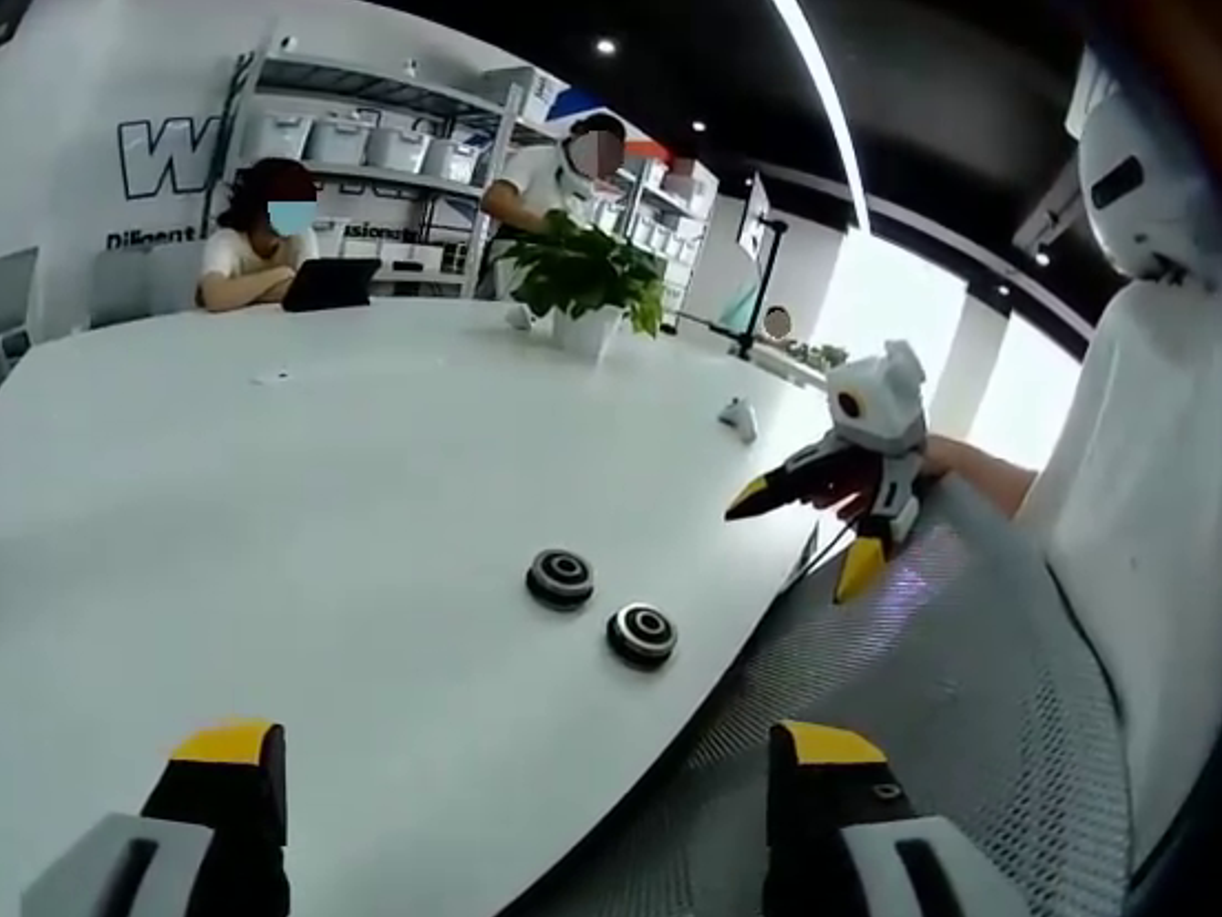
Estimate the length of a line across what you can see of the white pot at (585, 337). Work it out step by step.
Real size ≈ 13.0 cm
Edge pixels: (554, 333), (614, 333)
Apparent size = 614 − 554 = 60 px
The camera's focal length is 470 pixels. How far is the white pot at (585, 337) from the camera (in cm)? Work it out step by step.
Distance from the camera = focal length × real size / apparent size = 470 × 13.0 / 60 = 101.8 cm
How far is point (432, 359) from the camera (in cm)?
70.2
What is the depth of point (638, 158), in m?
3.038
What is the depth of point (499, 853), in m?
0.161
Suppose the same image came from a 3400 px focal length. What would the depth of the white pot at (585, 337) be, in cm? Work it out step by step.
Distance from the camera = focal length × real size / apparent size = 3400 × 13.0 / 60 = 736.7 cm
